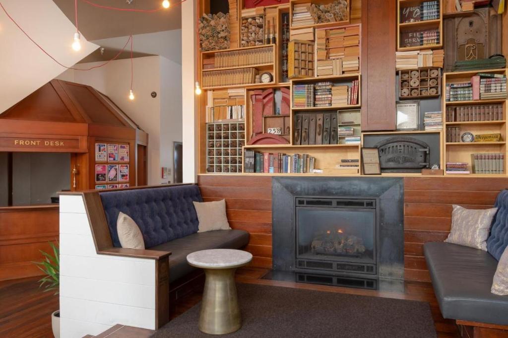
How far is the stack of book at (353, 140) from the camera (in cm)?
442.6
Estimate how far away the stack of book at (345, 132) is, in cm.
451.2
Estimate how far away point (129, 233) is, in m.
2.973
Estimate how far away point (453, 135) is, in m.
4.152
